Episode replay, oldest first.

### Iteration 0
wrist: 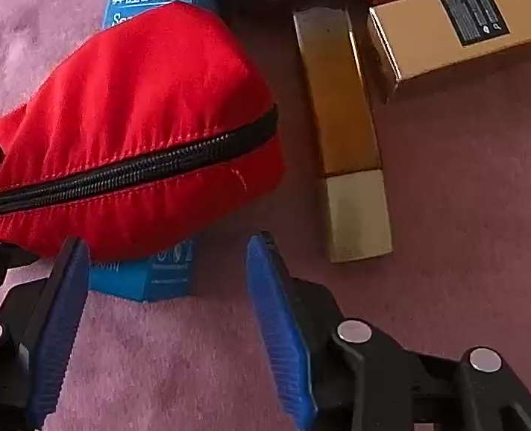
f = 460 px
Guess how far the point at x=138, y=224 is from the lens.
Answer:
161 mm

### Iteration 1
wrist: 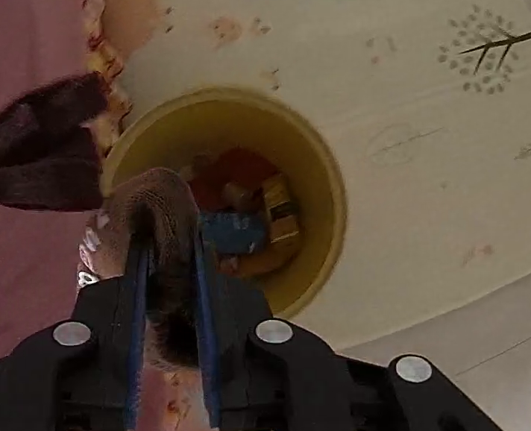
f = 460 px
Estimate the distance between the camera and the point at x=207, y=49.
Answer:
771 mm
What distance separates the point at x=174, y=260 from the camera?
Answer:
110 mm
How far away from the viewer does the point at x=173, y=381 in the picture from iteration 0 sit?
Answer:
209 mm
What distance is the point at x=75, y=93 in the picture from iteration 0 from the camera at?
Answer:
170 mm
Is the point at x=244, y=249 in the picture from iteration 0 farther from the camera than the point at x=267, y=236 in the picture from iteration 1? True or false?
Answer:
False
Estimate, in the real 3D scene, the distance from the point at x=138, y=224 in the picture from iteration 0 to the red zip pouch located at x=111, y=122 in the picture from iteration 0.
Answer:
40 mm
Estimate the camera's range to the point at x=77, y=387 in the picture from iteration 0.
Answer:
214 mm
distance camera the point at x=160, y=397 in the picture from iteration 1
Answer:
430 mm
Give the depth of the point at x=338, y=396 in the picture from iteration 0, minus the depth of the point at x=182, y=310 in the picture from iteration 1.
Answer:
-33 mm
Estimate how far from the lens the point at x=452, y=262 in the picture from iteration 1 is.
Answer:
780 mm
